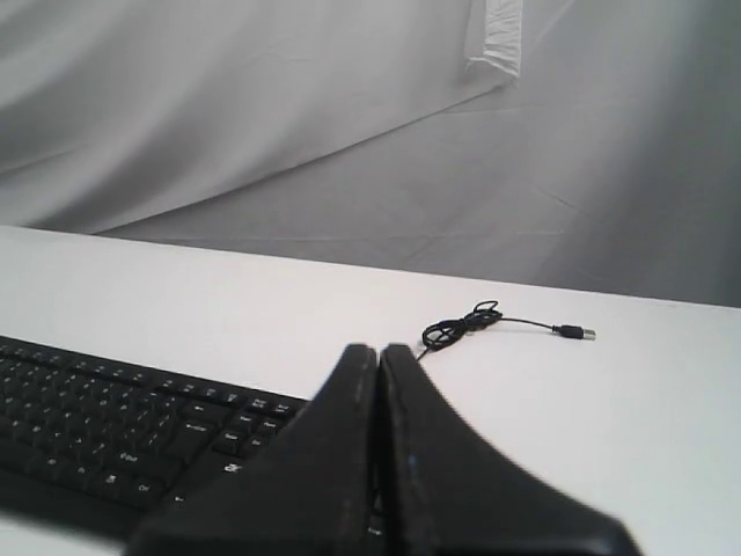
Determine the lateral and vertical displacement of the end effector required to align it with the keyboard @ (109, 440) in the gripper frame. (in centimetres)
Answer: left 17.6, down 18.2
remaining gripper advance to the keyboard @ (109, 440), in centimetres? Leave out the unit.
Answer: 22.5
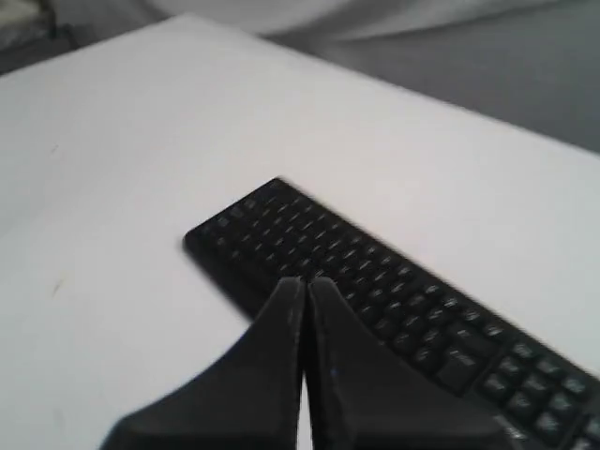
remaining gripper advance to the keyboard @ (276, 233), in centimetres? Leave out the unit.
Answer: 32.7
